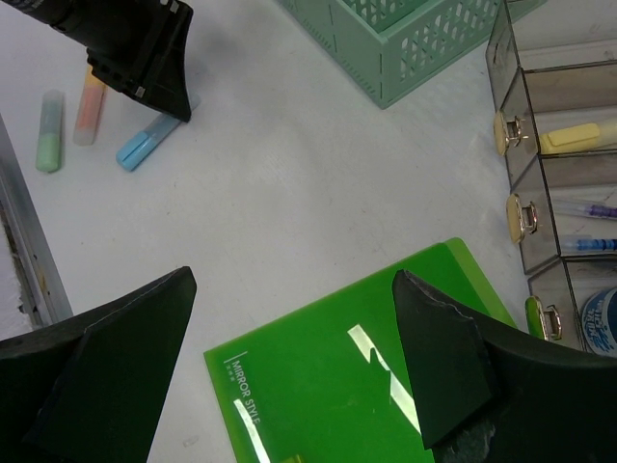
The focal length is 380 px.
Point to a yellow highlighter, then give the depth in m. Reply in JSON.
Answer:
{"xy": [576, 139], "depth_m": 0.322}

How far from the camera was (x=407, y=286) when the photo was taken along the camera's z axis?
0.13m

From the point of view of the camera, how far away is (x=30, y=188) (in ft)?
1.46

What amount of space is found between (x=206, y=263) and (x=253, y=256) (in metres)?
0.05

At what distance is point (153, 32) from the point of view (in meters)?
0.33

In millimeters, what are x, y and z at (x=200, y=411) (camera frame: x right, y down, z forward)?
(-95, 151, 326)

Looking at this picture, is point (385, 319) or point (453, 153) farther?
point (453, 153)

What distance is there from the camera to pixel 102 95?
1.543 ft

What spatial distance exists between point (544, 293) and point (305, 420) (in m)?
0.21

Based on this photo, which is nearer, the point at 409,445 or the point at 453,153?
the point at 409,445

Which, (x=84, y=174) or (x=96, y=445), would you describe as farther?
(x=84, y=174)

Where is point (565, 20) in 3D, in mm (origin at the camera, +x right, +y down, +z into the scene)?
(264, -223, 385)

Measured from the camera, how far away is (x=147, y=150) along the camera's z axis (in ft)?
1.38

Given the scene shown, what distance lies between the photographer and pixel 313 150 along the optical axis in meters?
0.39

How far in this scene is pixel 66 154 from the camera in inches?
17.76

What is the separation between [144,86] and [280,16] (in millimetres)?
208

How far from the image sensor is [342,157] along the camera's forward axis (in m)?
0.38

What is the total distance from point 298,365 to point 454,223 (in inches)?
7.32
